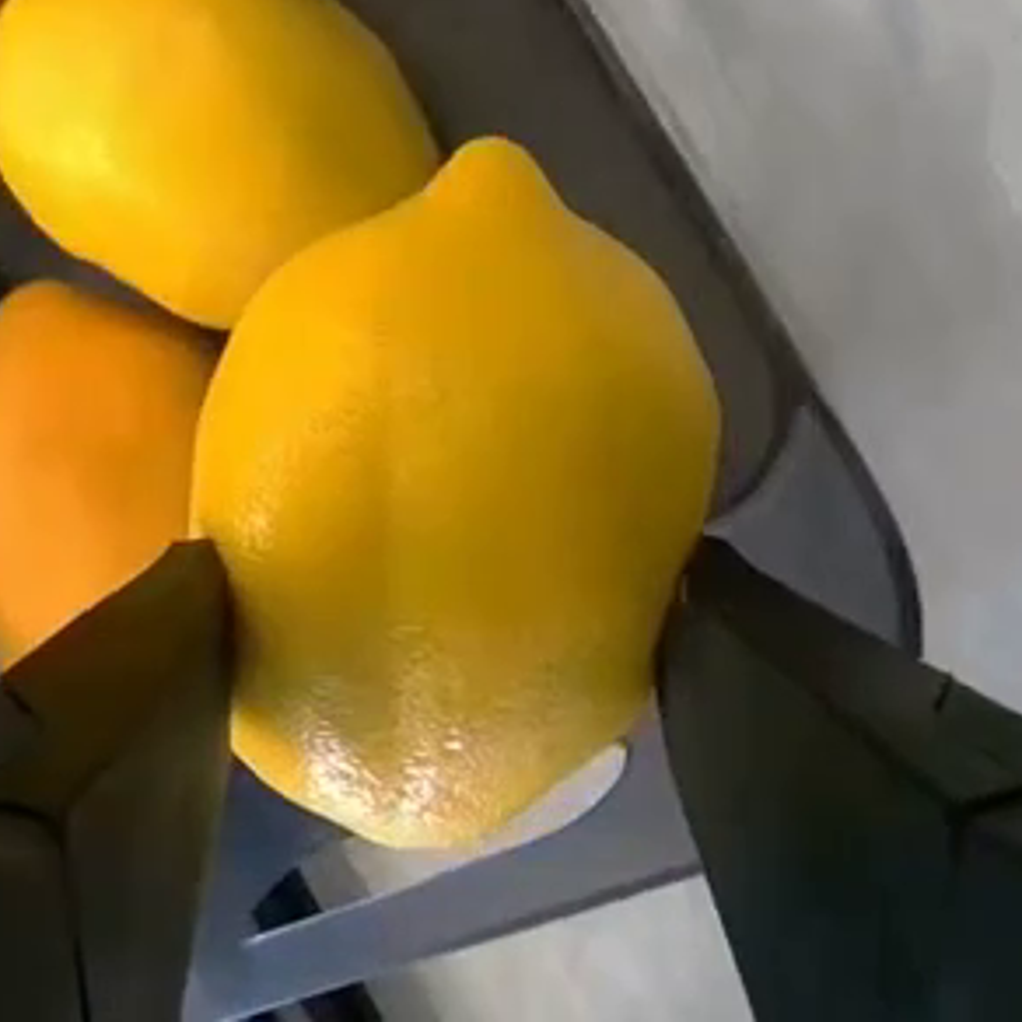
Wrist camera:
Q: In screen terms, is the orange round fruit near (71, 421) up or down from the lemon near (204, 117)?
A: down
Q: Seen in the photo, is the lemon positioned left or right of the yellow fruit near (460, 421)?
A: left
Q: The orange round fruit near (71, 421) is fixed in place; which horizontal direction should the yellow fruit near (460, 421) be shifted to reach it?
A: left
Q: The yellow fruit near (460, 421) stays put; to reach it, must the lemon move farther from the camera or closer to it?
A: closer
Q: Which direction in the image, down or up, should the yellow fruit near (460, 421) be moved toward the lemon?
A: up
